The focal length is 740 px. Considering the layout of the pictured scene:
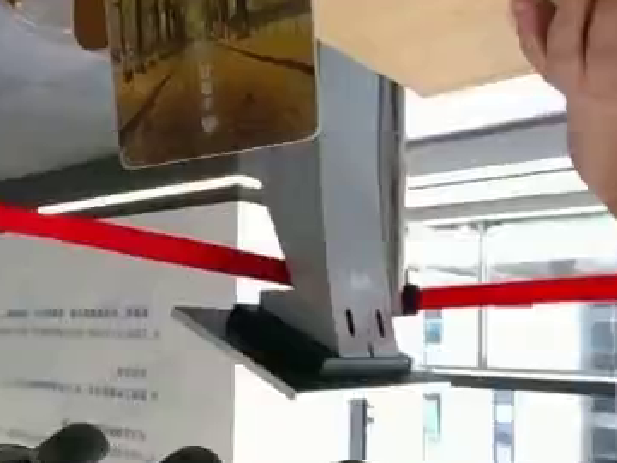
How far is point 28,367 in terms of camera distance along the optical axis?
3817mm

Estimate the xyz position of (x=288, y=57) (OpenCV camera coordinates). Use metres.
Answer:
(-0.005, -0.035, 0.157)

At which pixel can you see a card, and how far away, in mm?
[206, 30], 166 mm

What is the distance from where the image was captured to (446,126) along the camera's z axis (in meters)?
3.38

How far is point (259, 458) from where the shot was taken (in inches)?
128.42

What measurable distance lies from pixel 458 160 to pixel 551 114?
17.69 inches

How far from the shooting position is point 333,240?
132.3cm

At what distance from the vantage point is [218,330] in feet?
4.20

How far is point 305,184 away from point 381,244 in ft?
0.73

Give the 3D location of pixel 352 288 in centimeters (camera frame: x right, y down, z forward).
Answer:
(7.3, 10.4, 134.4)

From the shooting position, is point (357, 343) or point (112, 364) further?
point (112, 364)

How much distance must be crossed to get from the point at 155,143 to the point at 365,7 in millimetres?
351

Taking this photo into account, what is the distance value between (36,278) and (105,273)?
52.1cm

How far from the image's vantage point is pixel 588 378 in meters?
3.59

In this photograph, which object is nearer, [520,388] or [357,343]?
[357,343]

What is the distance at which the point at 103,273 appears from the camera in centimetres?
366.9

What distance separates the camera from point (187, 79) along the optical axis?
168 millimetres
